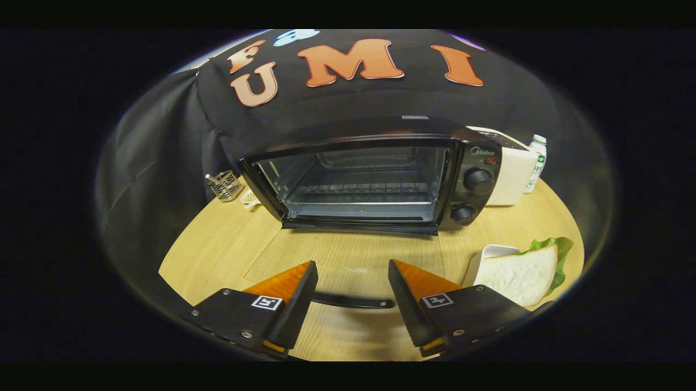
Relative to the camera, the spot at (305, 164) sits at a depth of 39.5 cm.
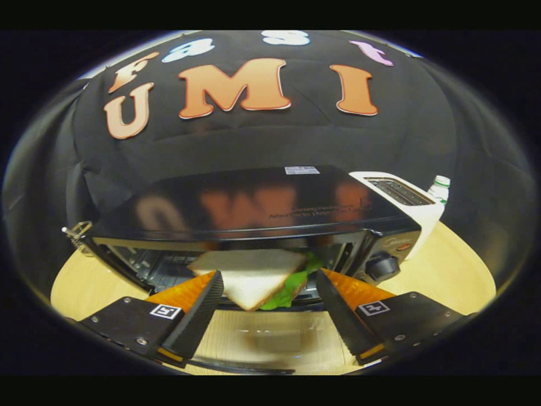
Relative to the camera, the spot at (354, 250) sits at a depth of 13.9 cm.
